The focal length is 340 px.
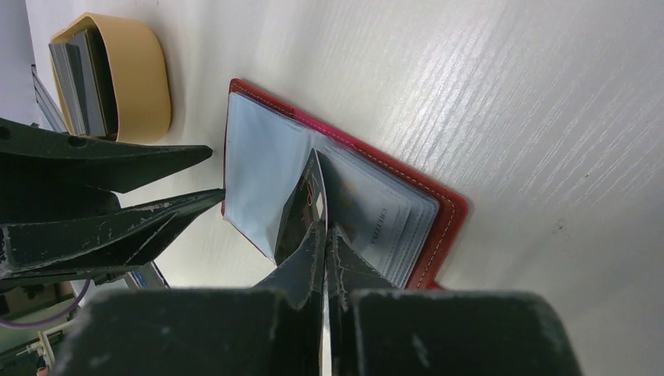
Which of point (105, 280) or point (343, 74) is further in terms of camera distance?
point (105, 280)

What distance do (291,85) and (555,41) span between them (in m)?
0.118

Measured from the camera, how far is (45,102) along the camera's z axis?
62.4cm

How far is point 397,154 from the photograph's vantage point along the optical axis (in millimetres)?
144

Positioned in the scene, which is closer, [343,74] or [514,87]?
[514,87]

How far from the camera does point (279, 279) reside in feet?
0.277

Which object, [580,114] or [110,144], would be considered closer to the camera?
[580,114]

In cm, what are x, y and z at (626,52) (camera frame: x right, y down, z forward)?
(7.9, -3.7, 9.0)

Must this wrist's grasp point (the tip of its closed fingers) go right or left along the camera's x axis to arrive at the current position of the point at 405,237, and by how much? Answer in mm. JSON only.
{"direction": "right", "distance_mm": 32}

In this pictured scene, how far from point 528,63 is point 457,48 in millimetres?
24

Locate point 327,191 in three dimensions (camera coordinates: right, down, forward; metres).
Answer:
(-0.001, 0.001, 0.159)

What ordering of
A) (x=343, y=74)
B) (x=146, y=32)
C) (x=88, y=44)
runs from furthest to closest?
(x=88, y=44)
(x=146, y=32)
(x=343, y=74)

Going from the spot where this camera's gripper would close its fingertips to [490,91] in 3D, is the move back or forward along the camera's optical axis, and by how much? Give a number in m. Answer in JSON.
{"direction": "back", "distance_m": 0.035}

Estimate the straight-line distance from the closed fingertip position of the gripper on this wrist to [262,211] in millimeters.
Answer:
68

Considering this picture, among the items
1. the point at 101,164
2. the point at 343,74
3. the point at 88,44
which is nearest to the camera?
the point at 343,74

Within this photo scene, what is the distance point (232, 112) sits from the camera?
20.5 centimetres

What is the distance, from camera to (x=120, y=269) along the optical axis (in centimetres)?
21.8

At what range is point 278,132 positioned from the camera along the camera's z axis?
18.1 centimetres

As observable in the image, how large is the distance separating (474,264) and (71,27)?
1.144ft

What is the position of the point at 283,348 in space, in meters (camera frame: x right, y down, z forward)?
(-0.006, 0.019, 0.041)

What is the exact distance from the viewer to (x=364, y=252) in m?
0.147

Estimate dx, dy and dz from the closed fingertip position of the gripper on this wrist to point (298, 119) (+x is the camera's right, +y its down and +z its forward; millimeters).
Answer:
(-15, -53, 27)

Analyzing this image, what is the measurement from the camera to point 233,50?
0.205 meters

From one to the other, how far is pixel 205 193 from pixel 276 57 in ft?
0.330

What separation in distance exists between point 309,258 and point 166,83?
23.2 cm

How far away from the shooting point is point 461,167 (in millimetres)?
127
